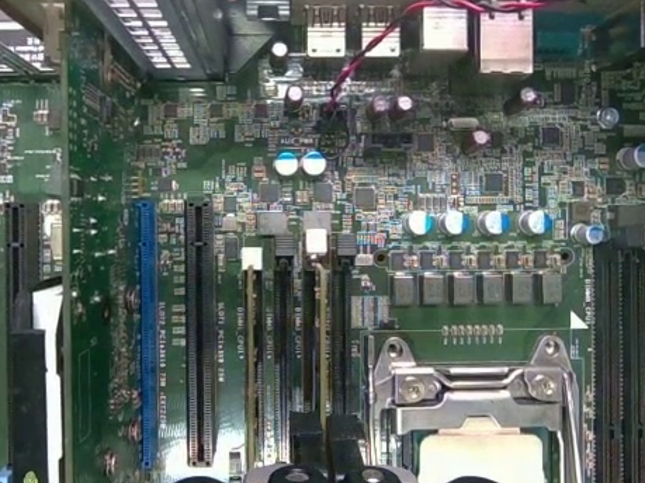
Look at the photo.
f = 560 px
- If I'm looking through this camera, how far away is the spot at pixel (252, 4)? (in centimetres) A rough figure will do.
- 17 centimetres
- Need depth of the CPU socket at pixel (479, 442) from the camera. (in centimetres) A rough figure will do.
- 20 centimetres
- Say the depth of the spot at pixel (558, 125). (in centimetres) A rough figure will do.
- 20 centimetres
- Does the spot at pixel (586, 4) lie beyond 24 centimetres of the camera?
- no
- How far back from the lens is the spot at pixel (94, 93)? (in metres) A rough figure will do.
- 0.14 metres
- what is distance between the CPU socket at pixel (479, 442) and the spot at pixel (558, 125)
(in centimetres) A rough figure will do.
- 11 centimetres
